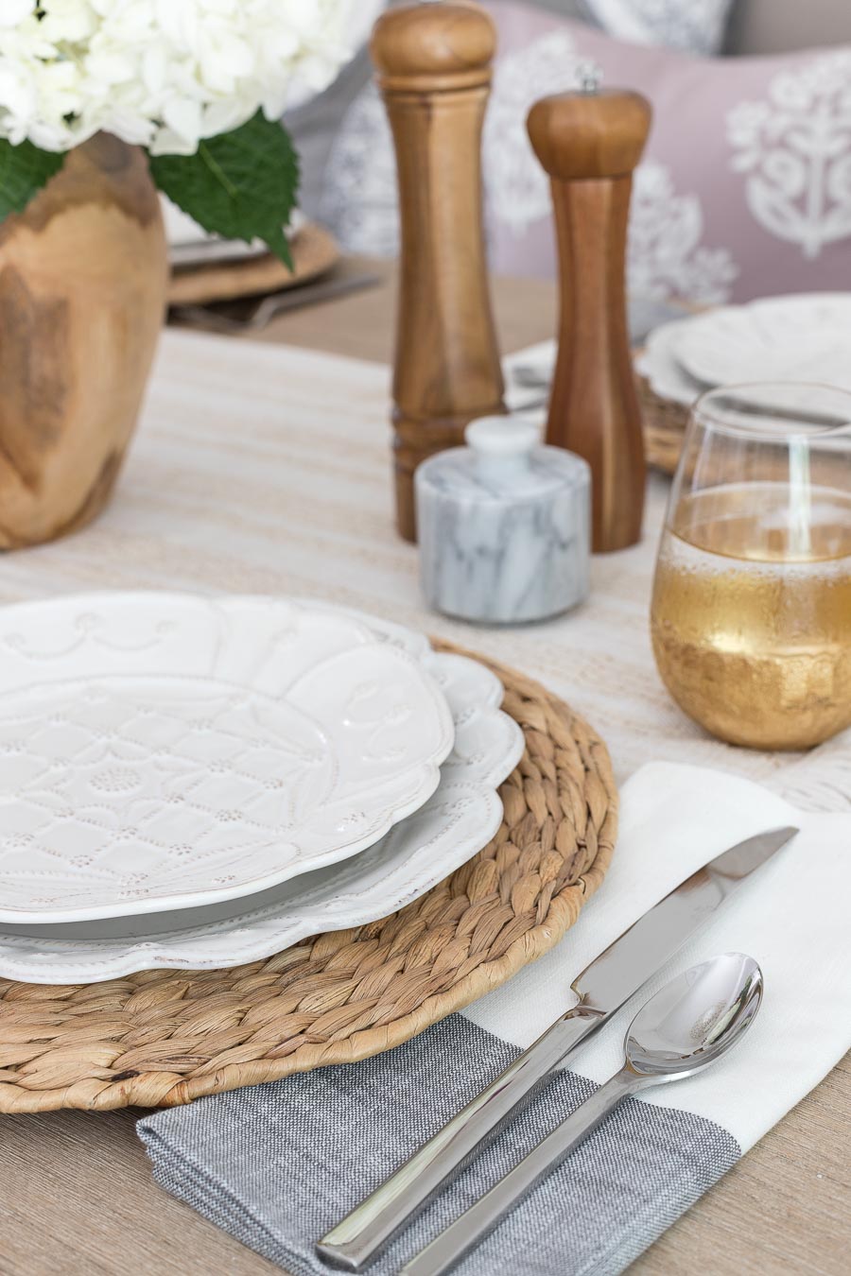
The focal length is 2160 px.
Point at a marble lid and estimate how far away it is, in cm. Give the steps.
Pixel: (503, 465)
Edges: (417, 469), (587, 463)
Size in the image = sqrt((587 - 417)**2 + (469 - 463)**2) = 170 px
Real size ~ 7.2 cm
Depth = focal length * real size / size in the image = 2160 * 7.2 / 170 = 91.5 cm
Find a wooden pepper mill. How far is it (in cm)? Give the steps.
Pixel: (598, 298)
Edges: (590, 83), (609, 546)
Size in the image = sqrt((609 - 590)**2 + (546 - 83)**2) = 463 px
Real size ~ 20.7 cm
Depth = focal length * real size / size in the image = 2160 * 20.7 / 463 = 96.6 cm
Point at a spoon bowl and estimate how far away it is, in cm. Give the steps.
Pixel: (694, 1018)
Edges: (632, 1072), (756, 965)
Size in the image = sqrt((756 - 632)**2 + (1072 - 965)**2) = 164 px
Real size ~ 5.3 cm
Depth = focal length * real size / size in the image = 2160 * 5.3 / 164 = 69.8 cm
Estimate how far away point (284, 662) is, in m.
0.84
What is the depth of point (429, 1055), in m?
0.69
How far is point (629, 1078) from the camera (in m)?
0.67
